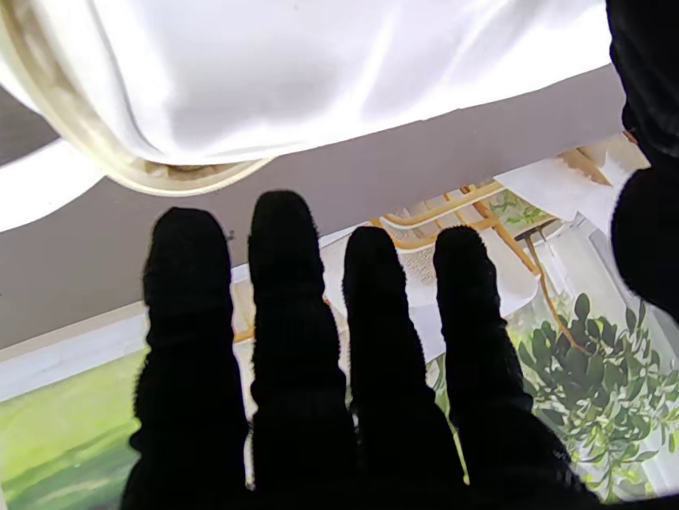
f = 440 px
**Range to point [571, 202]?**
76.9 cm.

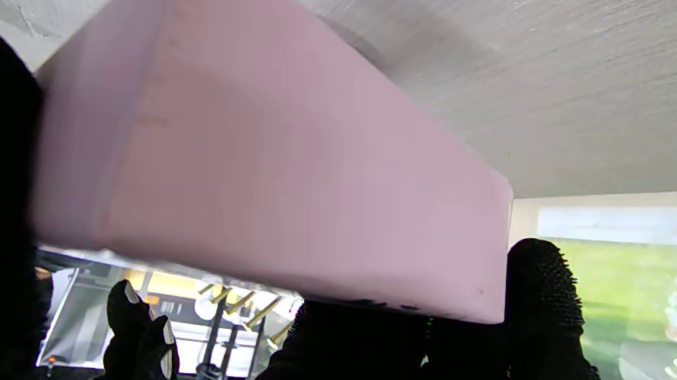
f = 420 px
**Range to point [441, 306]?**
8.6 cm.

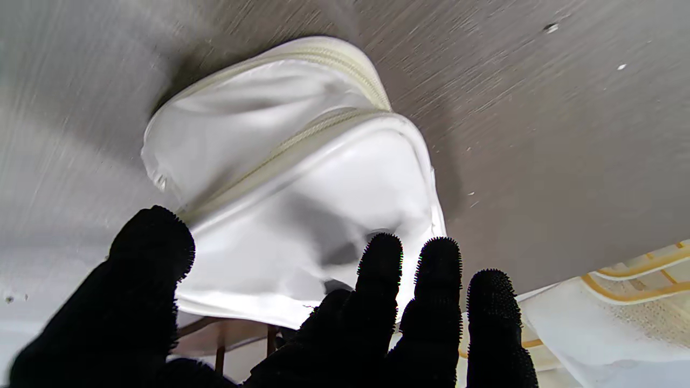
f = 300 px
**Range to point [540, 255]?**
39.4 cm.

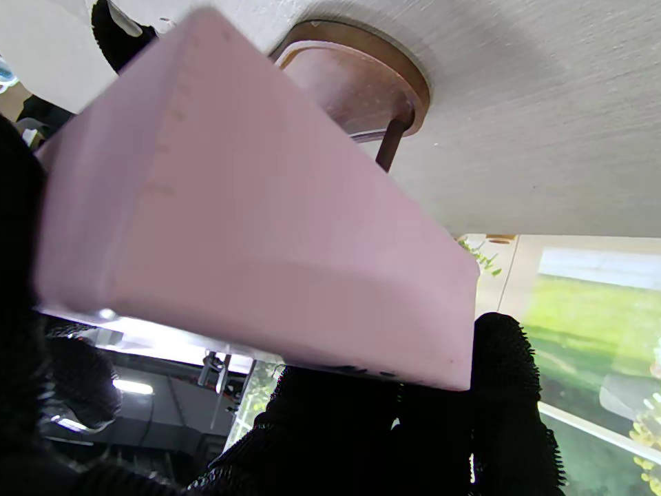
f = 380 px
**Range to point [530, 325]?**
53.2 cm.

